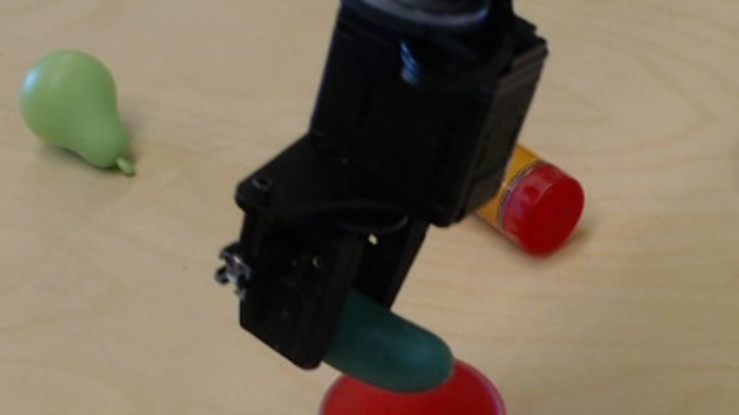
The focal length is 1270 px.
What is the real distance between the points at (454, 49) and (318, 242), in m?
0.061
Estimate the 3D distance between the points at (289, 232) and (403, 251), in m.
0.053
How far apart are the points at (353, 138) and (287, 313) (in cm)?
5.7
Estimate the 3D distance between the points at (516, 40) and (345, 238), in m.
0.066
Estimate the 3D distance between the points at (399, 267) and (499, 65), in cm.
9.0
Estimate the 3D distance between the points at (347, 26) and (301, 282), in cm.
6.7
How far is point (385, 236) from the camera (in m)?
0.373
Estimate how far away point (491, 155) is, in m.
0.319
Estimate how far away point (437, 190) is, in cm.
31.7
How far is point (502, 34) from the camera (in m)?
0.304
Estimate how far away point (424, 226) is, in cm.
36.8
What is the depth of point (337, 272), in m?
0.334
